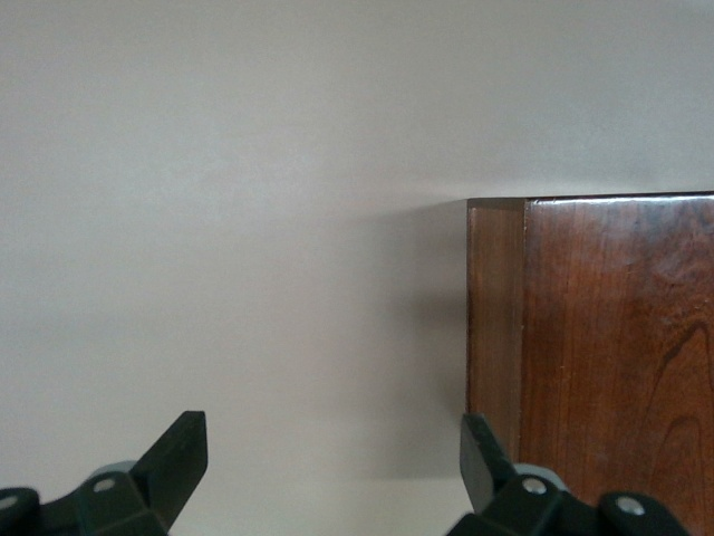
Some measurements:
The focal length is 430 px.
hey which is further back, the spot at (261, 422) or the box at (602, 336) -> spot at (261, 422)
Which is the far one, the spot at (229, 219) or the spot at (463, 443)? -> spot at (229, 219)
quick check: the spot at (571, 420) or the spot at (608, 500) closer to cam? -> spot at (608, 500)
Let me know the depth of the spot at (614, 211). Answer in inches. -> 14.4
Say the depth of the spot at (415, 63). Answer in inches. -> 21.5
